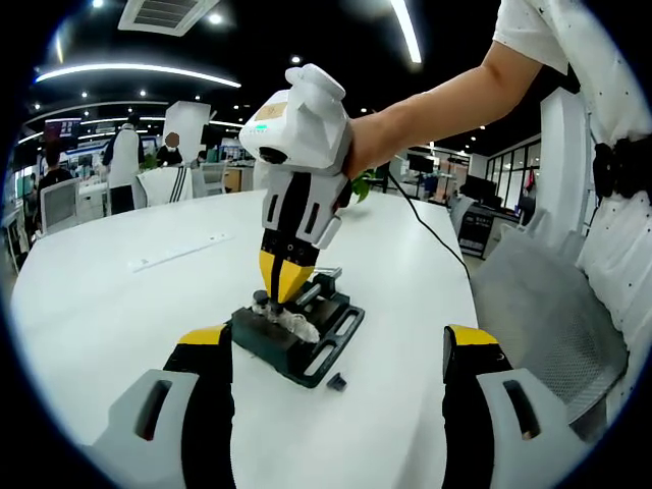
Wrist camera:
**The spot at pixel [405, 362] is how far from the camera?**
Around 218mm.

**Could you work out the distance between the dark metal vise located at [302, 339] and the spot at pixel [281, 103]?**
Around 212mm.

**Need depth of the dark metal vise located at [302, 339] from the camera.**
Around 195mm.

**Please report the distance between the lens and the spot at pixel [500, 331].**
Around 239mm.

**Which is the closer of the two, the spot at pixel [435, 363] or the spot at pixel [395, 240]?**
The spot at pixel [435, 363].

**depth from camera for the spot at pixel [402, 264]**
Around 494mm.

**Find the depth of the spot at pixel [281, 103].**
Around 139mm.

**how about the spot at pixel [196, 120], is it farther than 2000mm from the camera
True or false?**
True.

